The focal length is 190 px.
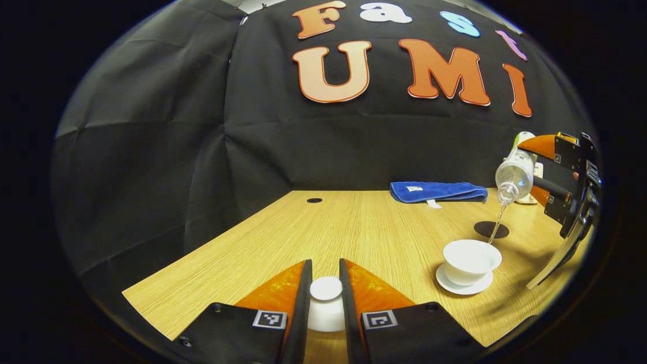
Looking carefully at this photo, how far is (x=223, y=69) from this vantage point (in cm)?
55.2

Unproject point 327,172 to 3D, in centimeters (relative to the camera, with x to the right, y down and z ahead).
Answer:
(1.7, -4.2, 72.3)

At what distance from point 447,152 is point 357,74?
1.566 ft

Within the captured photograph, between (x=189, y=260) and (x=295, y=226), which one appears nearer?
(x=189, y=260)

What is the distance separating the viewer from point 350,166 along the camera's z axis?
700 millimetres

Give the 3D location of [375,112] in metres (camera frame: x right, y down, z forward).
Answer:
(0.186, -0.287, 0.609)

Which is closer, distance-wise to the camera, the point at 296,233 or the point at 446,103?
the point at 296,233

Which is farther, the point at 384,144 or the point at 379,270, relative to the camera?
the point at 384,144

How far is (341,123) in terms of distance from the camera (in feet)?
2.119

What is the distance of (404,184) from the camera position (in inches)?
25.97

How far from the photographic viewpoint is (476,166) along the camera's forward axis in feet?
1.810

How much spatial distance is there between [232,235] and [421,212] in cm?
50.6

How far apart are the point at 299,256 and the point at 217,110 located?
2.165 ft

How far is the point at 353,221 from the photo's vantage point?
0.457 metres

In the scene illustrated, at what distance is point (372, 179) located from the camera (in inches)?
27.67

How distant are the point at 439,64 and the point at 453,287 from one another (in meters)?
0.775

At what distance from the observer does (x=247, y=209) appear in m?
0.739

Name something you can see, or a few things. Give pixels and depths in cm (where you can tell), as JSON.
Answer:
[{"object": "tabletop", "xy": [358, 228], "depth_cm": 41.5}, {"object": "teacup", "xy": [471, 260]}]
